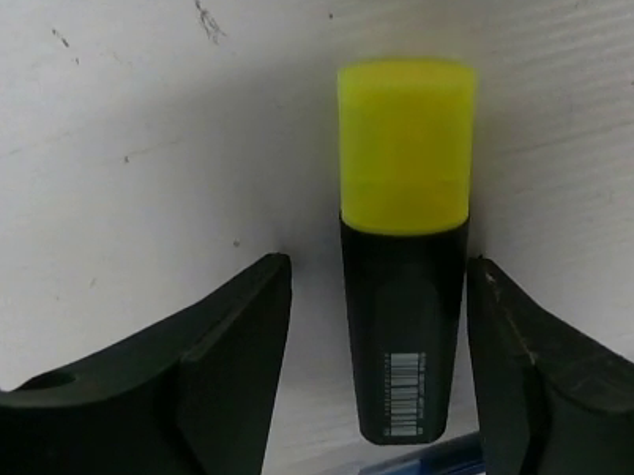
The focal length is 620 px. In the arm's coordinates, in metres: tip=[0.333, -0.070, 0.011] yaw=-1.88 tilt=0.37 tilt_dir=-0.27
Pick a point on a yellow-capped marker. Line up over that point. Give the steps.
Yellow-capped marker: pixel (404, 108)
Where the gripper would land: (375, 269)
Error right in the picture ≈ 0.007 m
Error up in the picture ≈ 0.046 m
Picture right, in the arm's axes = (cos(yaw), sin(yaw)) = (cos(-1.88), sin(-1.88)) = (-0.304, -0.953)
Picture up, in the arm's axes = (-sin(yaw), cos(yaw)) = (0.953, -0.304)
Move = error right × picture right + error up × picture up = 0.007 × (-0.304, -0.953) + 0.046 × (0.953, -0.304) = (0.042, -0.021) m
Target = tip + move = (0.333, -0.070) + (0.042, -0.021) = (0.375, -0.091) m
Length of the move = √(0.042² + (-0.021)²) = 0.047 m
Already lined up (within 0.02 m)? 0.047 ≥ 0.02, so no
